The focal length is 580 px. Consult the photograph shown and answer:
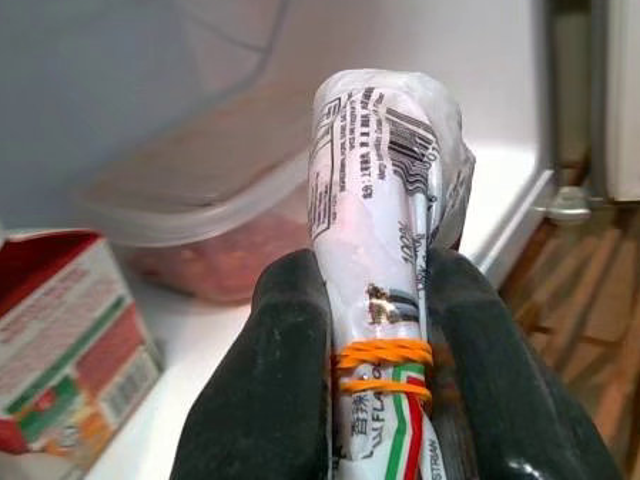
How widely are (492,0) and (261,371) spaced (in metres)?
0.305

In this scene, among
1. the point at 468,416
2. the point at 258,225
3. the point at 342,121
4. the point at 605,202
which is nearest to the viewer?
the point at 468,416

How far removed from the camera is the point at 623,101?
30.3 cm

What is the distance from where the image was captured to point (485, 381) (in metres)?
0.063

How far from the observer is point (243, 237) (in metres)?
0.262

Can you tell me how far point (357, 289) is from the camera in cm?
8.0

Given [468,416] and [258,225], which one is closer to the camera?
[468,416]

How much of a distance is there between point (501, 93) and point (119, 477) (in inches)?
11.04

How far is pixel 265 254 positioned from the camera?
0.274 metres

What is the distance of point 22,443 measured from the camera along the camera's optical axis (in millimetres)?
190

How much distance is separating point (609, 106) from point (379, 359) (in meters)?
0.291

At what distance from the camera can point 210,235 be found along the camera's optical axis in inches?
9.78

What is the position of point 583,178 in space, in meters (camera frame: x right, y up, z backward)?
(0.161, 0.037, -0.350)

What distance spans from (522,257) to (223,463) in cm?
31.8

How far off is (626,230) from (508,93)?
0.110 metres

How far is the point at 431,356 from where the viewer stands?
0.241 feet

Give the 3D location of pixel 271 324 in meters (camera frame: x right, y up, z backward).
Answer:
(-0.006, -0.010, -0.071)

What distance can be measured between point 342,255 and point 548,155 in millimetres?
300

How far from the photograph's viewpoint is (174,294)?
293mm

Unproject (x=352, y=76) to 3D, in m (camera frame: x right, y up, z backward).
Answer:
(0.006, 0.032, -0.114)

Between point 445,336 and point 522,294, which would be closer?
point 445,336

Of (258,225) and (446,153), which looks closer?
(446,153)

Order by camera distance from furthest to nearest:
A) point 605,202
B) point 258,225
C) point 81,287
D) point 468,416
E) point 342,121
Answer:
point 605,202 > point 258,225 > point 81,287 > point 342,121 > point 468,416
